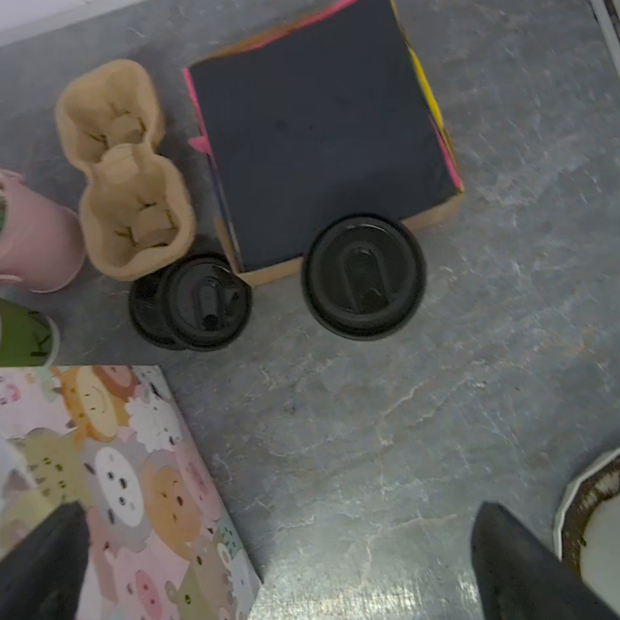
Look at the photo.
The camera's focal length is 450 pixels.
1. How wide does the glossy plastic lid @ <363, 265> measure? Use m.
around 0.084 meters
2. Which one is more distant from the lens: the glossy plastic lid @ <363, 265> or the thin black sheet?
the thin black sheet
